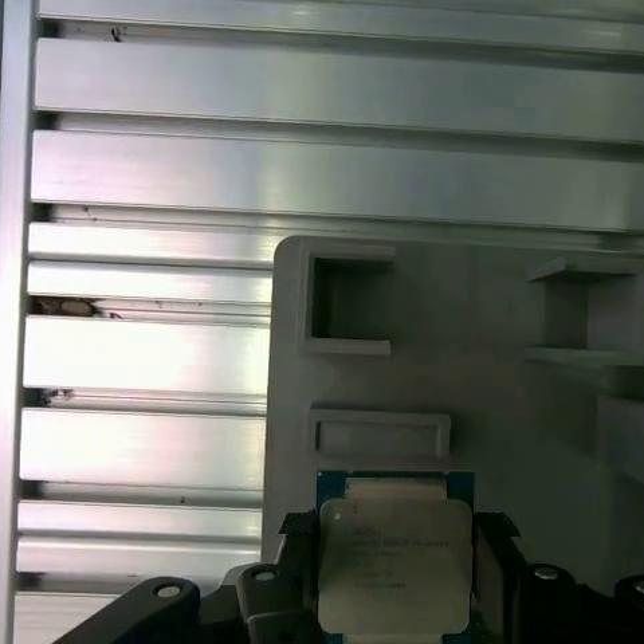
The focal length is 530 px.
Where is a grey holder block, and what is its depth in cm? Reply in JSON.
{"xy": [597, 298], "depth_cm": 21.6}
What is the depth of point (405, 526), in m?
0.14
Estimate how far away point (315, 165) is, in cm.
22.8
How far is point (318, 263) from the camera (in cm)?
19.6
